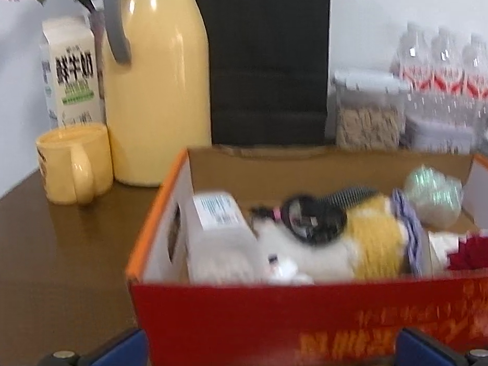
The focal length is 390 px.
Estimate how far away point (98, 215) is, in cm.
40.3
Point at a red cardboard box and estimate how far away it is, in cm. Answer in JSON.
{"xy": [195, 327], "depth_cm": 20.0}
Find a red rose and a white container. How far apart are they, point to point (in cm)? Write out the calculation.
Red rose: at (479, 252), depth ≈ 25.9 cm
White container: at (224, 252), depth ≈ 24.2 cm
Offset in the image plane ≈ 18.3 cm
Depth offset = 25.9 − 24.2 = 1.7 cm
Straight-line distance = √(offset in the image plane² + depth offset²) = √(18.3² + 1.7²) = 18.4 cm
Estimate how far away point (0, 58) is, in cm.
60.2
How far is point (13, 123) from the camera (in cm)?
67.4
